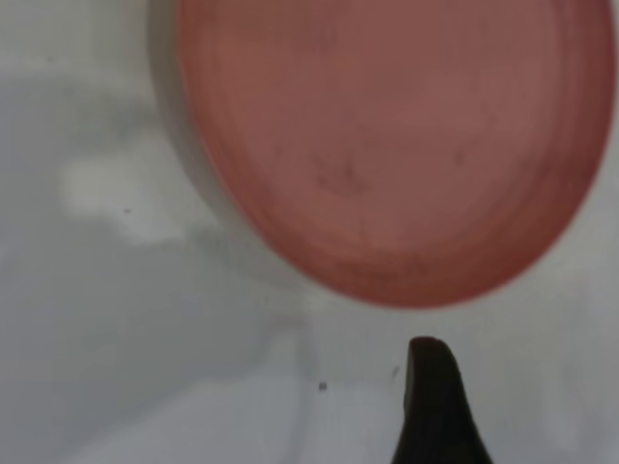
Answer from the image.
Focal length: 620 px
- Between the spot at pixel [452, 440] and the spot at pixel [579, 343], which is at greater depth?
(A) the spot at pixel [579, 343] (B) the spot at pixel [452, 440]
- A
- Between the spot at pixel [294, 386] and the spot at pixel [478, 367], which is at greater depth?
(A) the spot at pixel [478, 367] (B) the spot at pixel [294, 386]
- A
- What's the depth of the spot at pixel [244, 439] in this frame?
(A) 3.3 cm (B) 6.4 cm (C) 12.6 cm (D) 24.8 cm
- D
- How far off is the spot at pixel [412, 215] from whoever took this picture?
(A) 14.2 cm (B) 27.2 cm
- B
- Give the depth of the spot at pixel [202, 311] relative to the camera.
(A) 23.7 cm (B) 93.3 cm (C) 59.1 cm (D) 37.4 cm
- A
